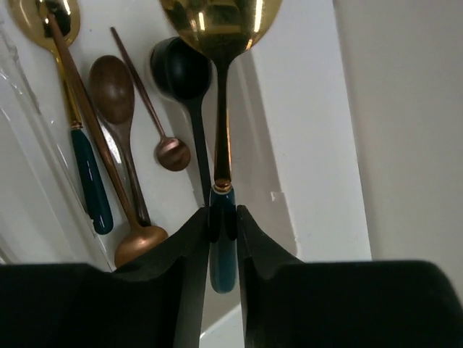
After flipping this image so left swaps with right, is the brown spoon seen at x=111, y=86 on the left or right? right
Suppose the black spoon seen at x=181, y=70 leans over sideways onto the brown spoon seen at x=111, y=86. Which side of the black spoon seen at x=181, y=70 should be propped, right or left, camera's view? left
